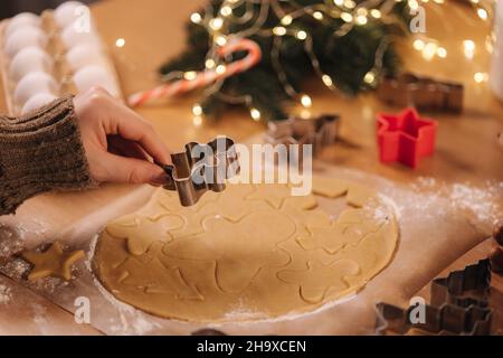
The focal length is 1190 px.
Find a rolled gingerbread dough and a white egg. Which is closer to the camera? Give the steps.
Rolled gingerbread dough: at (245, 252), depth ≈ 112.8 cm
White egg: at (95, 79), depth ≈ 129.7 cm
Comparison: 112.8 < 129.7
Closer: rolled gingerbread dough
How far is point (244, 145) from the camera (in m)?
1.296
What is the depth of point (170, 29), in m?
1.519
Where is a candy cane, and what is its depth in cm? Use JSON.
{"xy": [203, 75], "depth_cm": 137.7}
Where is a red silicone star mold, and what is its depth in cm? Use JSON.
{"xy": [405, 137], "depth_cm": 125.6}
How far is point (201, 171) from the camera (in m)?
1.116
